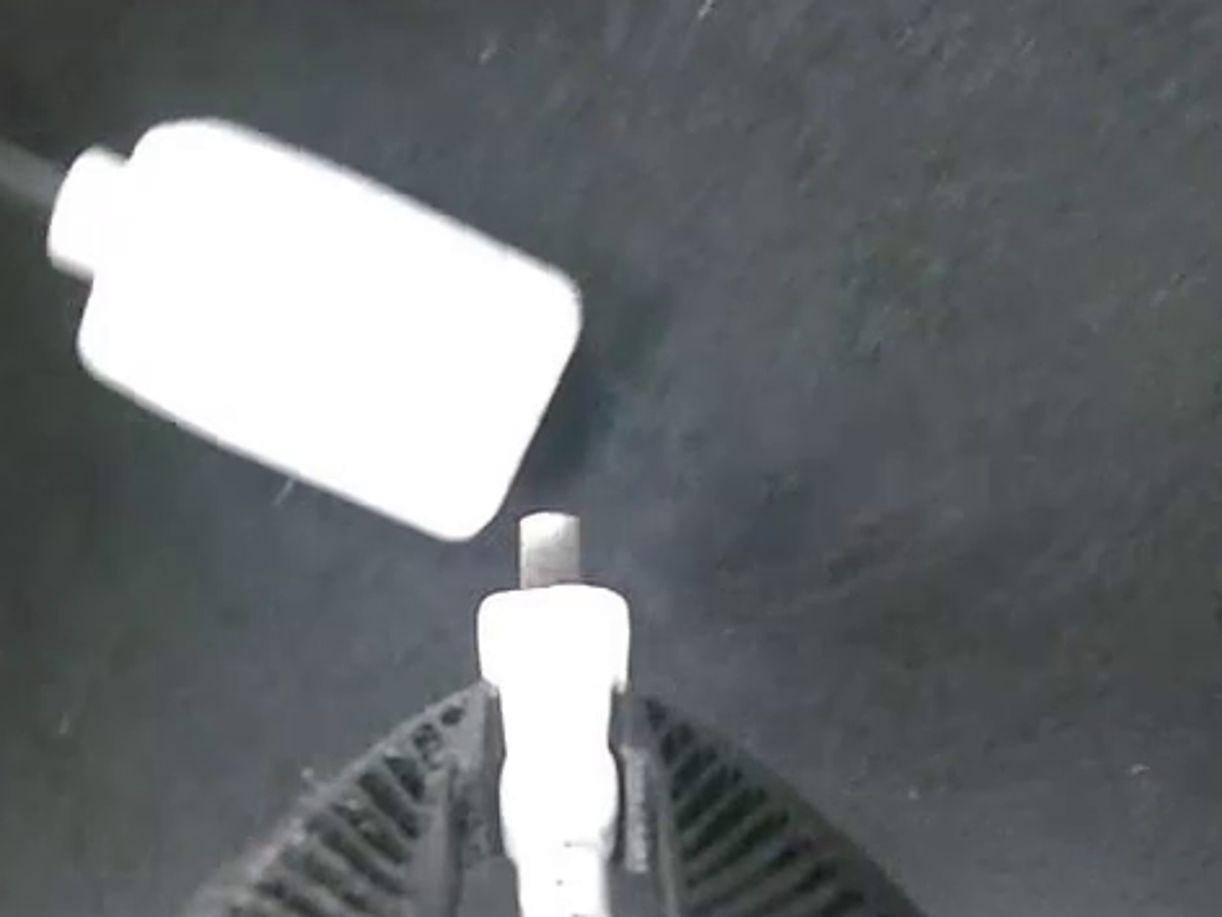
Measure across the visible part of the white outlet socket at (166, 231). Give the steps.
Physical span ≈ 3.2 cm
Edge pixels: (101, 379), (216, 121)
Span in pixels = √((216 − 101)² + (379 − 121)²) = 282 px
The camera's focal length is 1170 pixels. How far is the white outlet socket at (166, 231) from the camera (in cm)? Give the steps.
Depth = focal length × physical span ÷ span in pixels = 1170 × 3.2 ÷ 282 = 13.3 cm
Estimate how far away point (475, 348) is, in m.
0.13
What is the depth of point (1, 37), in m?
0.13
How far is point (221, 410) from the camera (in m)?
0.13
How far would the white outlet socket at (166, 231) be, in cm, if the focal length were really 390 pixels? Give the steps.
Depth = focal length × physical span ÷ span in pixels = 390 × 3.2 ÷ 282 = 4.4 cm
